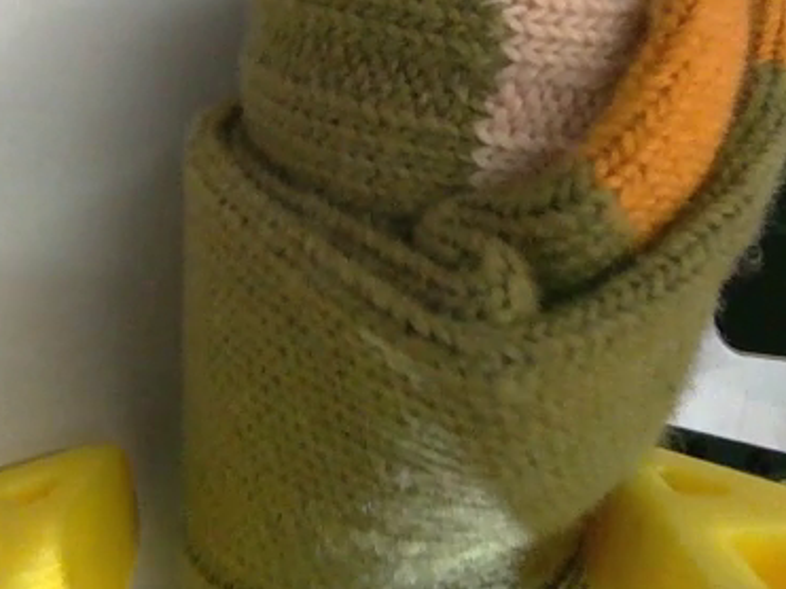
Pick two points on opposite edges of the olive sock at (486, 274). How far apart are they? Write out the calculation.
Real size ~ 4.7 cm
Edges: (185, 274), (727, 274)
Size in the image = 727 - 185 = 542 px
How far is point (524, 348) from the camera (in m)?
0.061
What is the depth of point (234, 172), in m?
0.071
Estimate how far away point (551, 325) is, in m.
0.062
